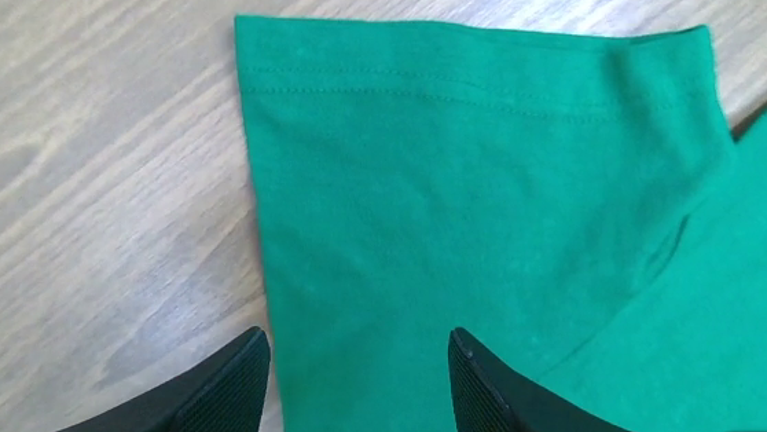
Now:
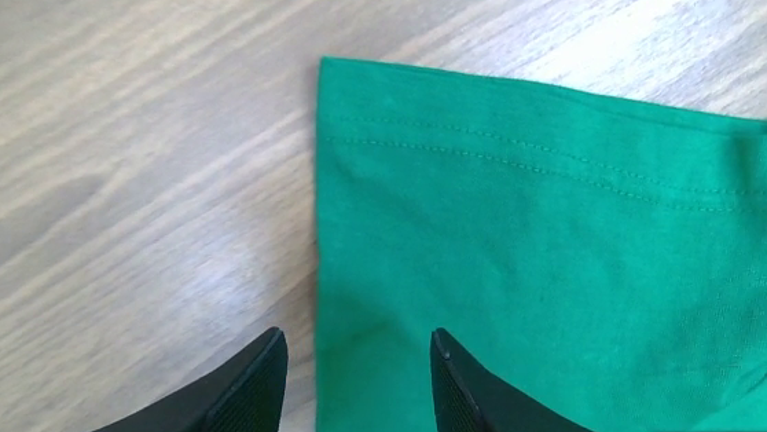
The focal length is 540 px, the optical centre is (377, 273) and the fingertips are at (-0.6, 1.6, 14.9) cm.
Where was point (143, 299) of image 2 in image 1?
[90, 258]
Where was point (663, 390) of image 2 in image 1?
[582, 284]
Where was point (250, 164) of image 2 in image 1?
[176, 119]
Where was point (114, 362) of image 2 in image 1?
[69, 323]
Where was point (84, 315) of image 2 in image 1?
[34, 281]
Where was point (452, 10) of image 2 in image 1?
out of view
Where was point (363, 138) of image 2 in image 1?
[283, 87]
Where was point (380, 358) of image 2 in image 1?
[325, 288]
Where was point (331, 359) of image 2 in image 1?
[279, 295]
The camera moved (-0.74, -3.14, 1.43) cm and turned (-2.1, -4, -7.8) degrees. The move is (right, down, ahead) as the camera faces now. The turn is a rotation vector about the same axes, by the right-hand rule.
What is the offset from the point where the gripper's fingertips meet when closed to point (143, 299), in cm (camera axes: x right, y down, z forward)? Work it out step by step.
Match in image 1: (90, 258)
Lens distortion: small
Corrected for the turn = (90, 258) rotated by (2.1, 4, 7.8) degrees = (142, 204)
Disparity in y = 204 − 299 = -95 px
Pixels from centre = 204 − 273 = -69 px
Depth = (focal length × move down − pixels from centre × move ahead) / disparity = (540 × (-3.14) − (-69) × 1.43) / (-95) = (-1695.6 − (-98.67)) / (-95) = -1596.93 / (-95) = 16.8 cm
Right of the camera = (x − centre x) × depth / focal length = (143 − 377) × 16.8 / 540 = -7.3 cm
Down from the camera = (y − centre y) × depth / focal length = (299 − 273) × 16.8 / 540 = 0.8 cm
Offset = (right, down, depth) − fingertips = (-7.3, 0.8, 16.8) − (-0.6, 1.6, 14.9) = (-6.7, -0.8, 1.9) cm
Would closing now pinch that exact spot? no
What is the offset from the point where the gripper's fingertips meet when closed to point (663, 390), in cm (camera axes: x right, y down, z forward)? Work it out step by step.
Match in image 1: (582, 284)
Lens distortion: small
Corrected for the turn = (582, 284) rotated by (2.1, 4, 7.8) degrees = (624, 295)
Disparity in y = 295 − 390 = -95 px
Pixels from centre = 295 − 273 = 22 px
Depth = (focal length × move down − pixels from centre × move ahead) / disparity = (540 × (-3.14) − 22 × 1.43) / (-95) = (-1695.6 − 31.46) / (-95) = -1727.06 / (-95) = 18.2 cm
Right of the camera = (x − centre x) × depth / focal length = (663 − 377) × 18.2 / 540 = 9.6 cm
Down from the camera = (y − centre y) × depth / focal length = (390 − 273) × 18.2 / 540 = 3.9 cm
Offset = (right, down, depth) − fingertips = (9.6, 3.9, 18.2) − (-0.6, 1.6, 14.9) = (10.2, 2.3, 3.3) cm
Would closing now pinch that exact spot? no
